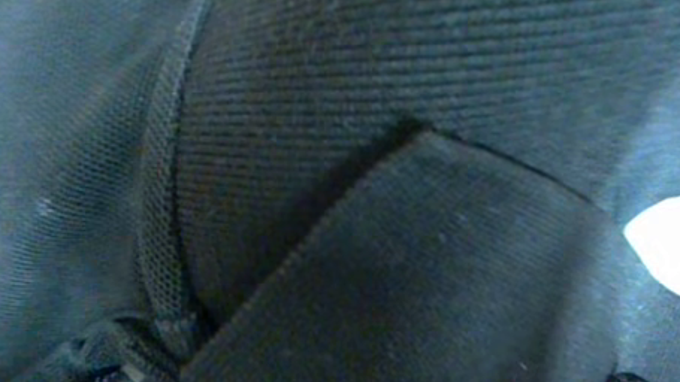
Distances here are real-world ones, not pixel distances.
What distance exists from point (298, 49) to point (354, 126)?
16 millimetres

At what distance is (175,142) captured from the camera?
8.8cm

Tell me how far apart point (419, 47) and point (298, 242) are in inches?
1.47

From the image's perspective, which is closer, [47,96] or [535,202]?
[535,202]

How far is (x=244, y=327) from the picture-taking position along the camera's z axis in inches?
3.36

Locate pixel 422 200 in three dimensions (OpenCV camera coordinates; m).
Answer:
(0.014, 0.002, 0.080)

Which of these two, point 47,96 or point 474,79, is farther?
point 47,96

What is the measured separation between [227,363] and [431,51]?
6.3 cm

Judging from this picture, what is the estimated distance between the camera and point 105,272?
98mm

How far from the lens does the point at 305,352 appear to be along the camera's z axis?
86 millimetres

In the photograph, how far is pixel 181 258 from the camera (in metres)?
0.089

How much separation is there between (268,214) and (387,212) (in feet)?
0.067

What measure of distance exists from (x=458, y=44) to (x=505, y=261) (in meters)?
0.038

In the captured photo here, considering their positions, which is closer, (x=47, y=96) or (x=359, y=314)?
(x=359, y=314)

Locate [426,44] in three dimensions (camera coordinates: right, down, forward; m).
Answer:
(0.014, -0.023, 0.076)

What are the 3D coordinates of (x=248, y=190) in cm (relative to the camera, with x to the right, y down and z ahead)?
(-1.5, 0.0, 8.4)

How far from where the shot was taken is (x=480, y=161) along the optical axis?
0.080m

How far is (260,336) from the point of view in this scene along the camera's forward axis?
8.6cm

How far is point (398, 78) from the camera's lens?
0.252ft

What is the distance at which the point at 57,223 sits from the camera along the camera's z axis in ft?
0.324

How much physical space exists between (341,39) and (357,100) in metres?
0.010
